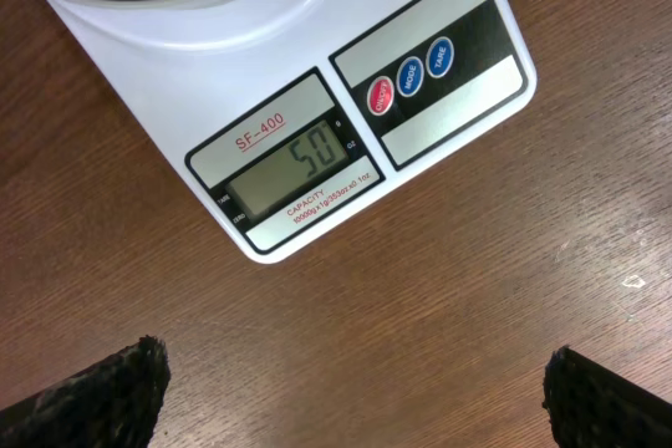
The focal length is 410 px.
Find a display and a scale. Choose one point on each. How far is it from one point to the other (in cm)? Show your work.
Display: at (311, 154), depth ≈ 17.5 cm
Scale: at (301, 100), depth ≈ 16.6 cm
Gap across the image ≈ 2.1 cm
Depth gap = 17.5 − 16.6 = 0.9 cm
Straight-line distance = √(gap across the image² + depth gap²) = √(2.1² + 0.9²) = 2.3 cm
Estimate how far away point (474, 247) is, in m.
0.209
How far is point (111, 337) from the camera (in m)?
0.212
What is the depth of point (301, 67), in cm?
16.2
